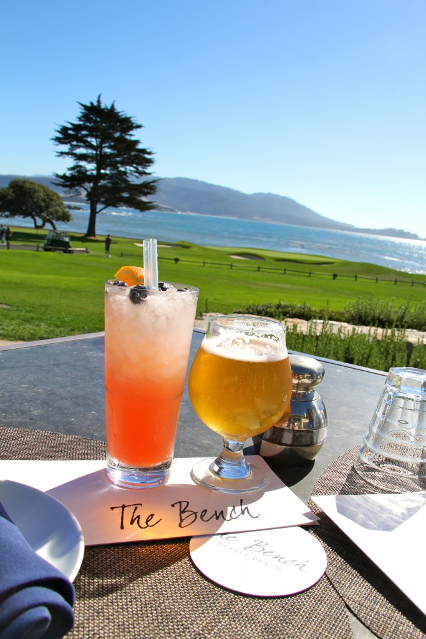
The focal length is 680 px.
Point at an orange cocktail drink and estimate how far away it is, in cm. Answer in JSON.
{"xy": [145, 377], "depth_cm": 56.3}
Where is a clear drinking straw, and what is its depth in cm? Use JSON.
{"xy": [151, 264], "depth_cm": 55.2}
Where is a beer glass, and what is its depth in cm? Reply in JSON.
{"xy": [238, 394], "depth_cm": 55.7}
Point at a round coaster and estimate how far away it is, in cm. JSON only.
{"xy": [261, 560], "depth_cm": 47.5}
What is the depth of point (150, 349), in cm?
56.5
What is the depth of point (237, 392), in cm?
55.6
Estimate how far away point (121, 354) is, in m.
0.569
